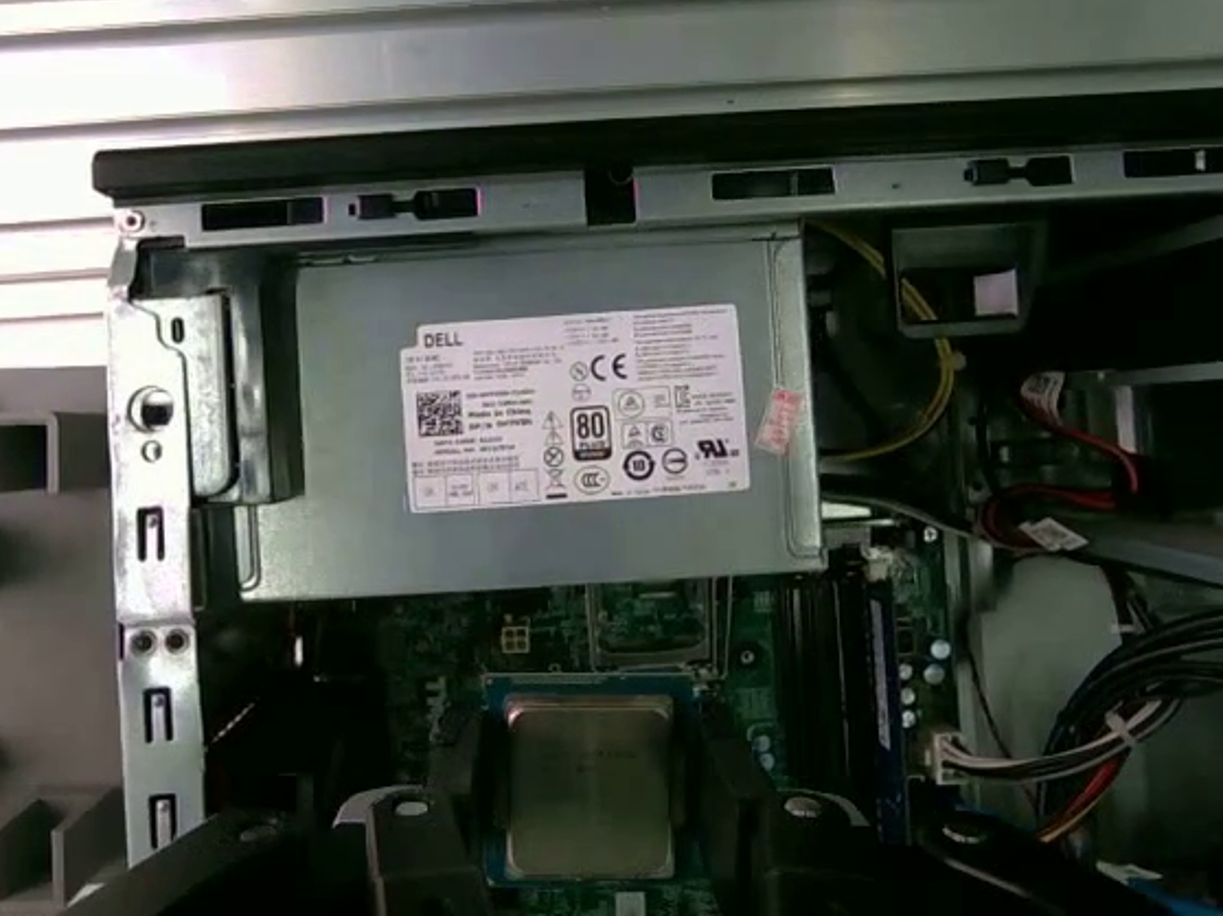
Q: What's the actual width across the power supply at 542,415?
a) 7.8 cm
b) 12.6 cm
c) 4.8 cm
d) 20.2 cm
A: a
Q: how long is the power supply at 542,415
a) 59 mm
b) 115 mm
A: b
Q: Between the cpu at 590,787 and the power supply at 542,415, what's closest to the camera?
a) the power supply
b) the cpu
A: b
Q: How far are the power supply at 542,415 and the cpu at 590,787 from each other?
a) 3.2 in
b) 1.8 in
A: a
